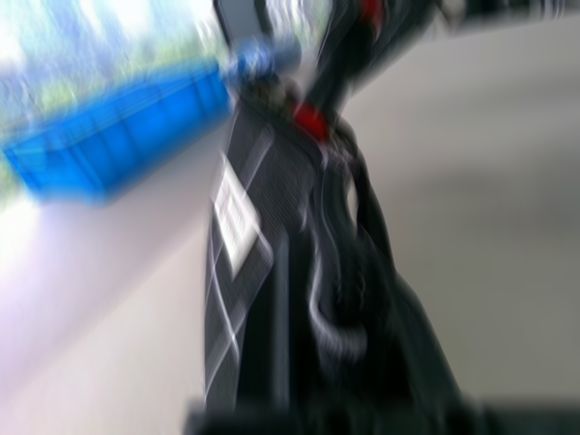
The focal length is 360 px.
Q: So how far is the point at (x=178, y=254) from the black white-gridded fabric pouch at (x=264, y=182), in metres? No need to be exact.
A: around 0.14 metres
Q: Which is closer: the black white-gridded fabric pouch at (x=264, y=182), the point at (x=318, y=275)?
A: the point at (x=318, y=275)
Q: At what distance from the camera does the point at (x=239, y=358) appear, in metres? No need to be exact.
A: around 0.06 metres
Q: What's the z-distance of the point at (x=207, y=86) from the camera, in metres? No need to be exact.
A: around 0.56 metres
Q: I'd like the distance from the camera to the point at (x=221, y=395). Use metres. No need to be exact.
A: around 0.12 metres
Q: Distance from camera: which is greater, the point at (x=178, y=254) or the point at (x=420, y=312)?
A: the point at (x=178, y=254)
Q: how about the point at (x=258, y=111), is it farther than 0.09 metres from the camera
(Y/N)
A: Y
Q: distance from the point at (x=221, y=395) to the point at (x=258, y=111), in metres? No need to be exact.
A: around 0.10 metres
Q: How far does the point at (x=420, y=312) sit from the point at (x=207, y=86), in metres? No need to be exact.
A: around 0.56 metres
